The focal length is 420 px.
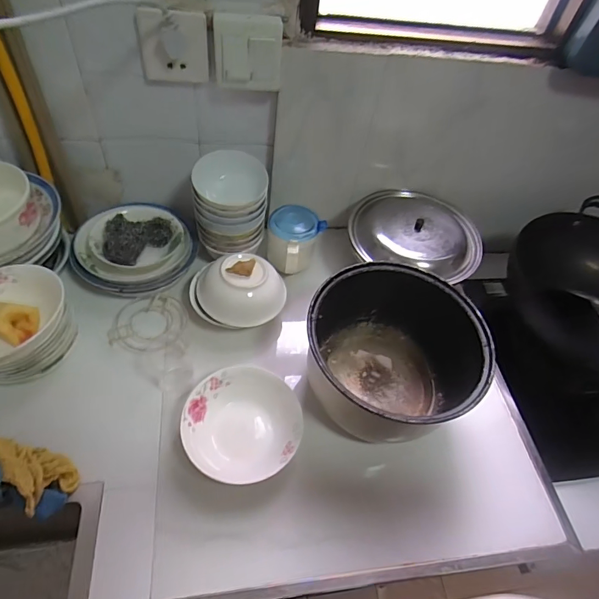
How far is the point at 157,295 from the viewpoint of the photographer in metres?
0.674

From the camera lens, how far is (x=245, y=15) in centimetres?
53.0

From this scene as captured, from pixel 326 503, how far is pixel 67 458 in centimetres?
32.7

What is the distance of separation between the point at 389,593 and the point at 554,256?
104.4cm

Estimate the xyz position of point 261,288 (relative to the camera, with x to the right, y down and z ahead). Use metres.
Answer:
(-0.059, -0.018, 0.651)

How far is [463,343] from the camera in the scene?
2.039 feet

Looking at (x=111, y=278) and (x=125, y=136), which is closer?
(x=111, y=278)

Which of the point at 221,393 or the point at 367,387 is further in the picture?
the point at 367,387

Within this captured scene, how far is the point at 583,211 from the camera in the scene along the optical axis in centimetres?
82.9

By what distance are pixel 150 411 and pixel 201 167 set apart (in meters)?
0.361

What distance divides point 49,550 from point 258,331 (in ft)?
1.480

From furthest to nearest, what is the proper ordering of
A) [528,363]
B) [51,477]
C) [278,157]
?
[528,363]
[278,157]
[51,477]

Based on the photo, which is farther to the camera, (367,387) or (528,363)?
(528,363)

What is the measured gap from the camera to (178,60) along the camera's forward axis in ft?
1.862

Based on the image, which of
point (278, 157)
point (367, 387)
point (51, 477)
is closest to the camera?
point (51, 477)

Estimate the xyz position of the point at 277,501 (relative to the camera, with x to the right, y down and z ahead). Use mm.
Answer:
(-29, 260, 540)

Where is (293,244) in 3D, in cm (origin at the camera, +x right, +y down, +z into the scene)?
(-0.9, -8.8, 67.3)

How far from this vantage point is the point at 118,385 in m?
0.602

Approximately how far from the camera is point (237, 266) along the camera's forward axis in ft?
2.030

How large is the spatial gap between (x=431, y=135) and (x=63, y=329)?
2.113 feet

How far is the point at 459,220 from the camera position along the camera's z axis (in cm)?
74.5

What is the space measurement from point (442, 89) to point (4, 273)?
683mm

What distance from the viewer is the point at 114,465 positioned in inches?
20.94
